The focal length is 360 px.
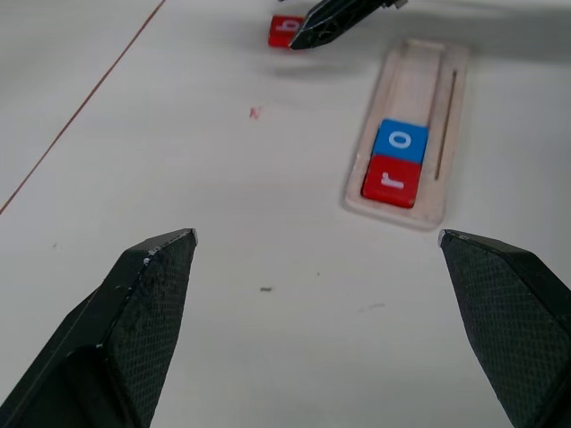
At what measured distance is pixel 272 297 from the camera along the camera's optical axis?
0.178 meters

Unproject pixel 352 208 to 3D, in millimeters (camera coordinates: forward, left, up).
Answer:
(212, -40, 3)

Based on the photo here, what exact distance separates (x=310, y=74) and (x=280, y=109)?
41 mm

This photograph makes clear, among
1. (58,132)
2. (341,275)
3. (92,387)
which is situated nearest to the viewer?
(92,387)

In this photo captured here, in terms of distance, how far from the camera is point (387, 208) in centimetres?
20.9

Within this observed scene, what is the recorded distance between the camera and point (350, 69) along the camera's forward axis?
0.267 m

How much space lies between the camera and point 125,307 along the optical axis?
0.202ft

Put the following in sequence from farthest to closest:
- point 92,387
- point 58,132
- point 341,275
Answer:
point 58,132 > point 341,275 > point 92,387

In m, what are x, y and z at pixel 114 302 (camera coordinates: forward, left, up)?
(0.062, 0.030, -0.016)

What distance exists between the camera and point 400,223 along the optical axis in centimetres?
20.7

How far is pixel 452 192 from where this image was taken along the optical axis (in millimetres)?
216

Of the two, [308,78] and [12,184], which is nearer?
[12,184]

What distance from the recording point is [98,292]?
0.213 ft

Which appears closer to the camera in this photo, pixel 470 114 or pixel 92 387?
pixel 92 387

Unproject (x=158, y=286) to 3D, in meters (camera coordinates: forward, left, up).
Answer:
(0.074, 0.027, -0.015)

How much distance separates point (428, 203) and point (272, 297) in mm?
107

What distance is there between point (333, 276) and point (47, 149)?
20.6 cm

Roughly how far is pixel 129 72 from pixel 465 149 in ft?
0.822

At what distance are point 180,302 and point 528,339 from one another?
7.5 cm

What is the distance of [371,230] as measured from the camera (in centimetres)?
20.7

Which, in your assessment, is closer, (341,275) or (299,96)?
(341,275)

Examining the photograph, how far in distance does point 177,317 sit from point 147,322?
1.8cm

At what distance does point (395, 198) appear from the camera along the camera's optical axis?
0.680 ft
